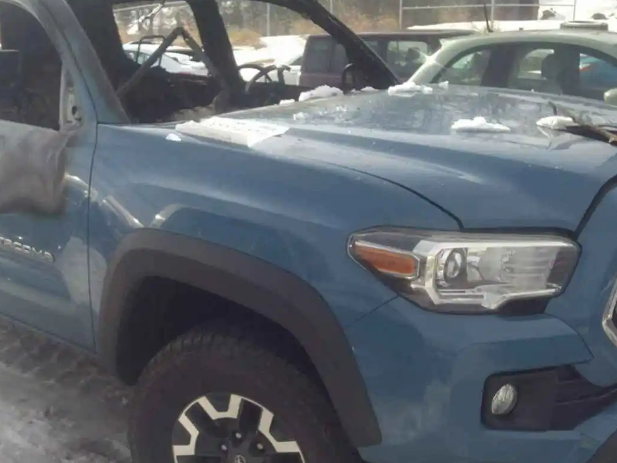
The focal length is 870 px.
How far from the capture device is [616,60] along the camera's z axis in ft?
21.7

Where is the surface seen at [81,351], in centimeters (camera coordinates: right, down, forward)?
(-87, 46, 326)

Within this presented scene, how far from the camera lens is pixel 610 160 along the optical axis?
8.56ft

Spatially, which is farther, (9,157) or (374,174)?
(9,157)

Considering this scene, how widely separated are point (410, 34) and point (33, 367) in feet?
29.7

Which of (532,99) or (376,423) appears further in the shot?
(532,99)

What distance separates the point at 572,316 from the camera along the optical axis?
7.48ft

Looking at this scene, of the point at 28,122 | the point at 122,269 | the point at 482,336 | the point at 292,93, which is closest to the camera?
the point at 482,336

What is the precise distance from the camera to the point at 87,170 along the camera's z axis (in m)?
2.94

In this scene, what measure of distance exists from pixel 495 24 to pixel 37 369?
24.5 m

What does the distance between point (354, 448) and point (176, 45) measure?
76.9 inches

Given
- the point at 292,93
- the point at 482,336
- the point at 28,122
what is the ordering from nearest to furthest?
the point at 482,336, the point at 28,122, the point at 292,93

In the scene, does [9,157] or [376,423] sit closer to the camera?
[376,423]

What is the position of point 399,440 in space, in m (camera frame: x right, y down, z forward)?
(0.24, 0.55, 2.29)

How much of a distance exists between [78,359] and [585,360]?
2865 mm

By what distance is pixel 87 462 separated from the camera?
133 inches

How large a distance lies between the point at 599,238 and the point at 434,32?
10.8 meters

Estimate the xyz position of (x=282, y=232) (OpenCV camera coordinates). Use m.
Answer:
(-0.07, 0.00, 2.40)

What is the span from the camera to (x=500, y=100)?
3.54 m

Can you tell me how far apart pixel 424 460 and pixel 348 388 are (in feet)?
0.93

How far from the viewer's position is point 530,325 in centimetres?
225

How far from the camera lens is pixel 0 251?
11.0ft

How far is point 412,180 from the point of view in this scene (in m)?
2.39
